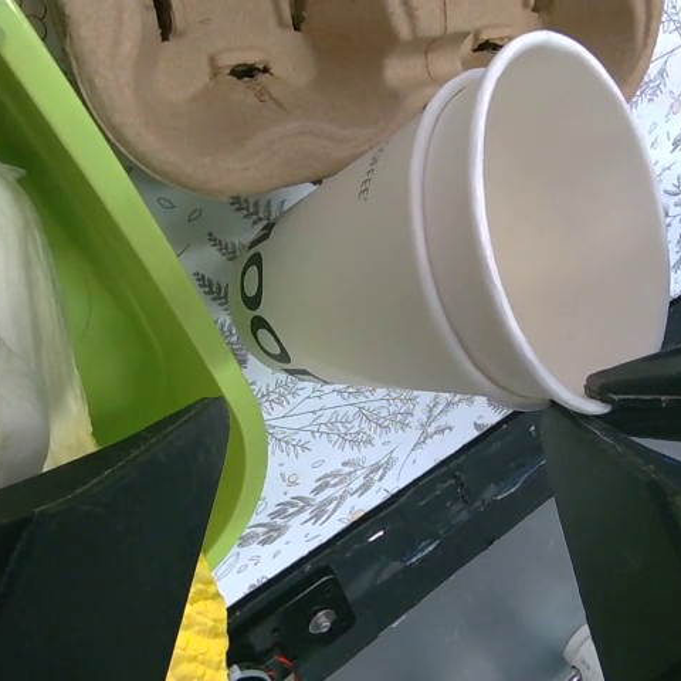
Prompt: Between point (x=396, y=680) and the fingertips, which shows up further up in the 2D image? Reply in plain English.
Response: The fingertips are further up in the 2D image.

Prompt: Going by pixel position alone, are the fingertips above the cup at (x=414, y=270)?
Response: No.

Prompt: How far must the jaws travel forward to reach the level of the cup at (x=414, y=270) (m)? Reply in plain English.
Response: The gripper's remaining advance to be level with the cup at (x=414, y=270) is 0.006 m.

